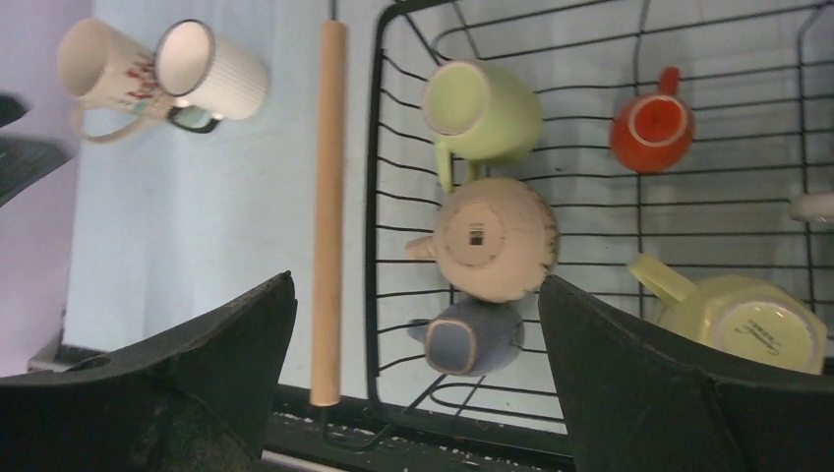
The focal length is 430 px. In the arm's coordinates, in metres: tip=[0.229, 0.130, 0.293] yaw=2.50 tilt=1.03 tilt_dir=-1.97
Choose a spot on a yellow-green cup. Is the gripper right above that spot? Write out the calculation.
Yellow-green cup: at (731, 312)
Going straight down, the gripper lands at: (506, 278)
Offset right in the image ~ 0.133 m
Offset up in the image ~ -0.019 m
Image right, in the arm's axes = (cos(yaw), sin(yaw)) = (cos(2.50), sin(2.50)) = (-0.801, 0.598)
Image up, in the arm's axes = (-sin(yaw), cos(yaw)) = (-0.598, -0.801)
Move = offset right * image right + offset up * image up = 0.133 * (-0.801, 0.598) + (-0.019) * (-0.598, -0.801) = (-0.095, 0.095) m
Target = tip + move = (0.229, 0.130) + (-0.095, 0.095) = (0.134, 0.225) m
Distance to move = sqrt((-0.095)**2 + 0.095**2) = 0.134 m
Lined up (within 0.02 m)? 0.134 >= 0.02, so no
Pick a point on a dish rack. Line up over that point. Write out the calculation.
Dish rack: at (699, 213)
Going straight down, the gripper lands at: (506, 278)
Offset right in the image ~ 0.146 m
Offset up in the image ~ 0.054 m
Image right, in the arm's axes = (cos(yaw), sin(yaw)) = (cos(2.50), sin(2.50)) = (-0.801, 0.598)
Image up, in the arm's axes = (-sin(yaw), cos(yaw)) = (-0.598, -0.801)
Move = offset right * image right + offset up * image up = 0.146 * (-0.801, 0.598) + 0.054 * (-0.598, -0.801) = (-0.149, 0.044) m
Target = tip + move = (0.229, 0.130) + (-0.149, 0.044) = (0.080, 0.174) m
Distance to move = sqrt((-0.149)**2 + 0.044**2) = 0.155 m
Lined up already (within 0.02 m)? 0.155 >= 0.02, so no
